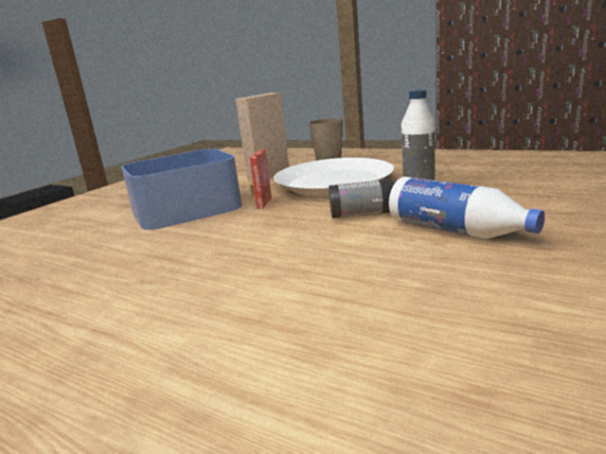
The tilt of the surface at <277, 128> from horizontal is 90 degrees.
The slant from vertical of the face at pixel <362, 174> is 88 degrees.
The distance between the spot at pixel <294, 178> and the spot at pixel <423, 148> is 12 inches.
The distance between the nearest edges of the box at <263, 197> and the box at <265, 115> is 5 inches.
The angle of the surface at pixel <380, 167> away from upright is 52 degrees.
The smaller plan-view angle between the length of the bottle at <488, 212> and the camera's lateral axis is 46 degrees.
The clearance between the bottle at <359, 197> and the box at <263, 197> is 5 inches.
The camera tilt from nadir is 70 degrees.
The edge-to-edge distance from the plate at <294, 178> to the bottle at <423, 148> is 1 inch.
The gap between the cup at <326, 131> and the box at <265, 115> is 2 inches.
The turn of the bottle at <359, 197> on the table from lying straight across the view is 1 degree.
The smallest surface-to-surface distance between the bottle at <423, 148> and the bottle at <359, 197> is 3 inches.
